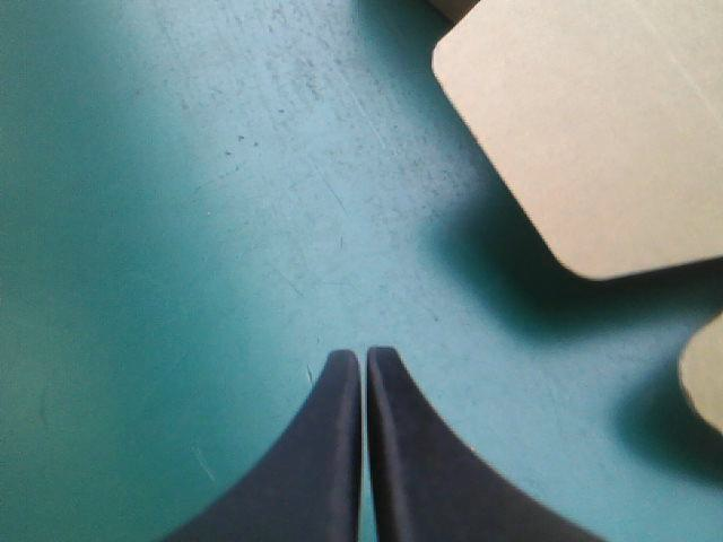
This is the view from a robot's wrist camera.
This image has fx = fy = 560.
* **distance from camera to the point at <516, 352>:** 25.3 cm
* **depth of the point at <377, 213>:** 29.5 cm
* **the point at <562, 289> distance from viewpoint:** 26.9 cm
